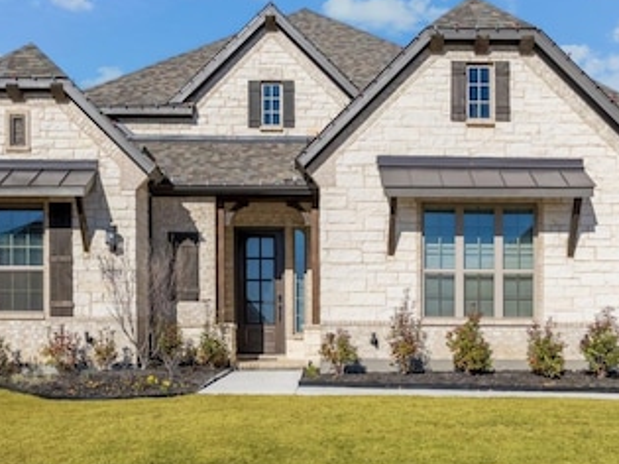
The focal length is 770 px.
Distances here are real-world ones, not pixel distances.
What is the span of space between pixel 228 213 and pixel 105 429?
793 centimetres

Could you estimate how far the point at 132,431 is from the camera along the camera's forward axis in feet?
35.5

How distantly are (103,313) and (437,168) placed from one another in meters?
7.71

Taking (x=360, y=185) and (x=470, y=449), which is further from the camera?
(x=360, y=185)

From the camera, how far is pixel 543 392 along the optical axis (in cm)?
1403

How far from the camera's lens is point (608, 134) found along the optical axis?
1627 cm

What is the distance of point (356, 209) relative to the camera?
16123mm

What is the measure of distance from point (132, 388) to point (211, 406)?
249 cm

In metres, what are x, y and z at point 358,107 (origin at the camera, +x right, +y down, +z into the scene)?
(1.02, -2.60, 16.02)

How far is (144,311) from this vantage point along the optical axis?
669 inches

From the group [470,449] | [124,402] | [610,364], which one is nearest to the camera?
[470,449]

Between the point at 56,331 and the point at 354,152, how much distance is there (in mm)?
7382

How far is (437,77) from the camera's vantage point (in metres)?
16.3

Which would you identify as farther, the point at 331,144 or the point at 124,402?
the point at 331,144

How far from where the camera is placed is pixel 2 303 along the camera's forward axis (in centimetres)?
1658

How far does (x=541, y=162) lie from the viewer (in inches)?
633

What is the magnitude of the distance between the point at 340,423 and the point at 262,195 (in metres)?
8.01

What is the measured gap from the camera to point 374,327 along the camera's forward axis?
16.1 meters

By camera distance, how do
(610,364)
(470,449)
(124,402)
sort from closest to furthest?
1. (470,449)
2. (124,402)
3. (610,364)

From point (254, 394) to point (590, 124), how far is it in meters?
8.99

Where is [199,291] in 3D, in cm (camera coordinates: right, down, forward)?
(-256, 138, 1797)

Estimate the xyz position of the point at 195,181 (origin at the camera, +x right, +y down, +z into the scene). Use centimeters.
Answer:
(-267, -118, 1805)
